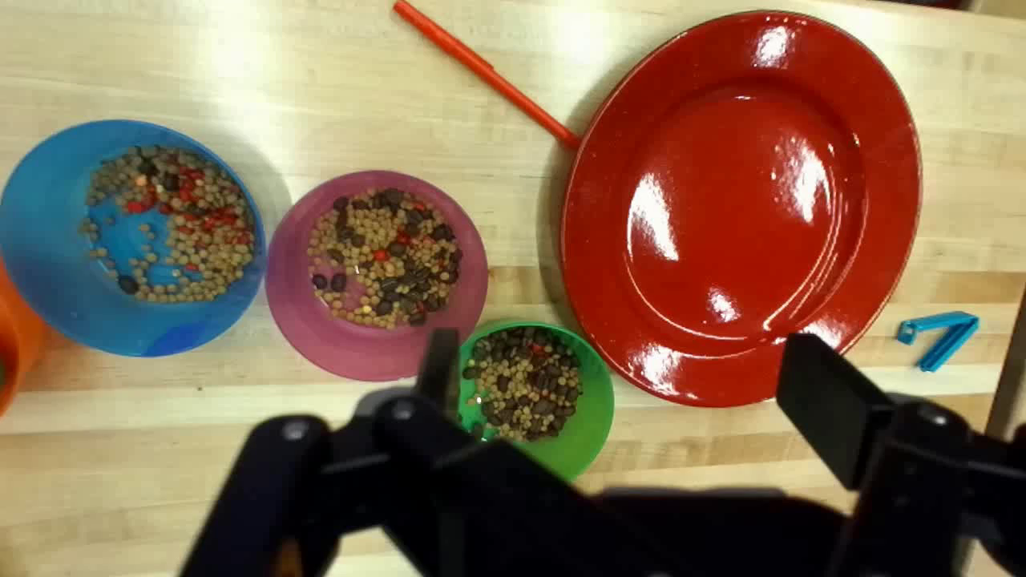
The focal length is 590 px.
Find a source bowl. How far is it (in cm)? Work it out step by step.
Location: (48, 241)
Opposite edges: (133, 121), (133, 357)
Span in pixels = 357 − 121 = 236 px
Physical span ≈ 12.0 cm
Depth = focal length × physical span / span in pixels = 590 × 12.0 / 236 = 30.0 cm
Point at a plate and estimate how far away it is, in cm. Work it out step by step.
Location: (737, 216)
Opposite edges: (572, 309), (907, 104)
Span in pixels = √((907 − 572)² + (309 − 104)²) = 393 px
Physical span ≈ 25.1 cm
Depth = focal length × physical span / span in pixels = 590 × 25.1 / 393 = 37.7 cm
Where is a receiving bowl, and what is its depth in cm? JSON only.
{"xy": [365, 353], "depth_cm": 34.7}
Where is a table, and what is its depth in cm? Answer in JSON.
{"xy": [121, 481], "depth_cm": 36.7}
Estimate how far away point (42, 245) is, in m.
0.299
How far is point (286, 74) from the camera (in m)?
0.325
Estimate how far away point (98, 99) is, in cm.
31.1
